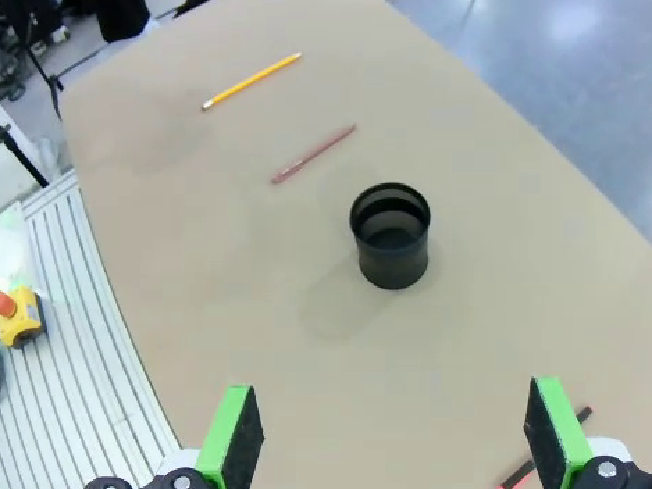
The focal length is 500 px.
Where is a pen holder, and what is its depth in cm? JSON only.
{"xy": [389, 217], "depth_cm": 56.1}
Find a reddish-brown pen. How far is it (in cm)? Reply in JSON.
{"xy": [344, 134], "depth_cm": 69.1}
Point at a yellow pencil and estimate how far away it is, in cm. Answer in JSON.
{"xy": [291, 59], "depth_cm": 76.7}
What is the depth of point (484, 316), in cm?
56.1
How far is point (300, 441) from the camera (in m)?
0.508
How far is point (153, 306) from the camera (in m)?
0.588
